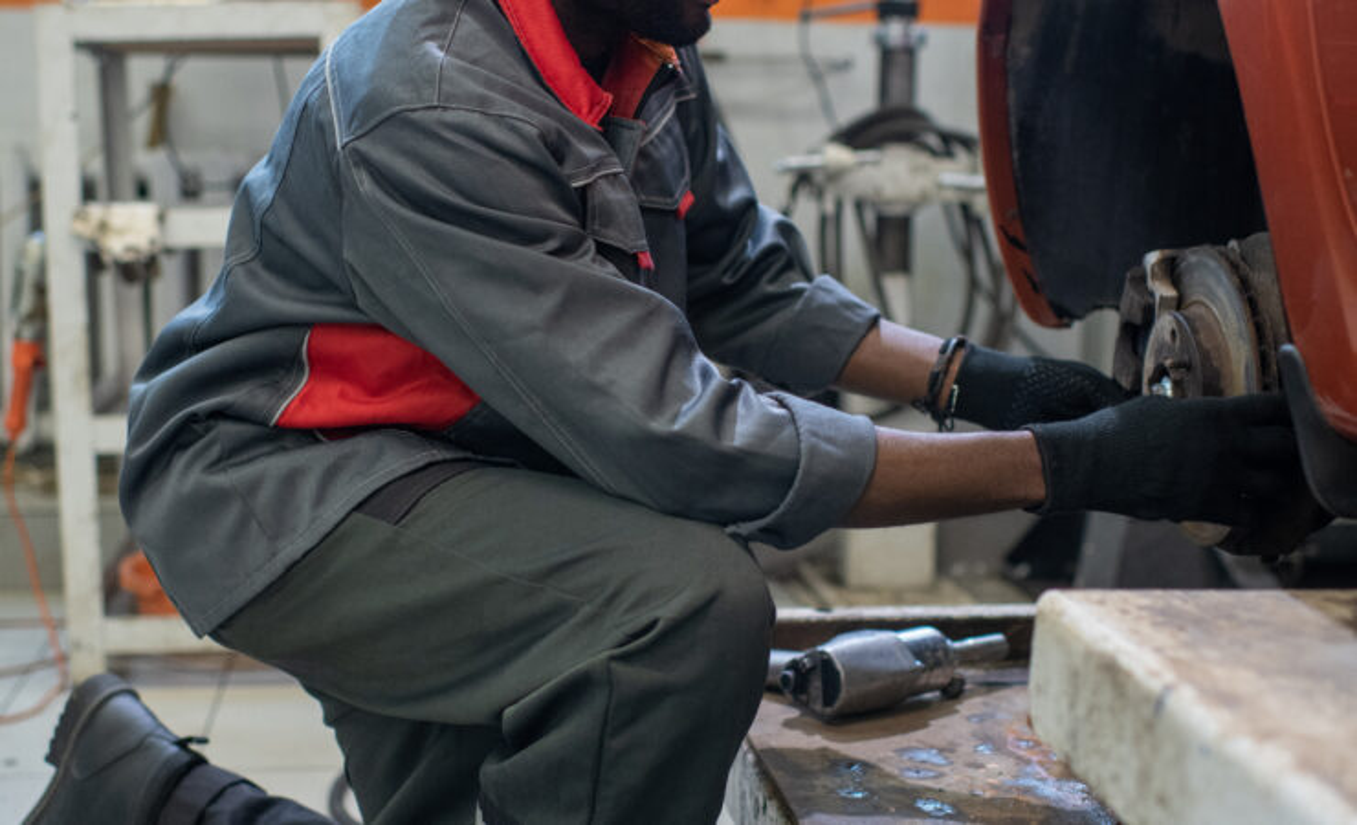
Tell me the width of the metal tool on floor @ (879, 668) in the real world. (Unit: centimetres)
6.7 centimetres
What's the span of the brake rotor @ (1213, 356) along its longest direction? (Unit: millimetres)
243 millimetres
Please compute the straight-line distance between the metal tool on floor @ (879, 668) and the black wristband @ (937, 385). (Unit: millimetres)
268 millimetres
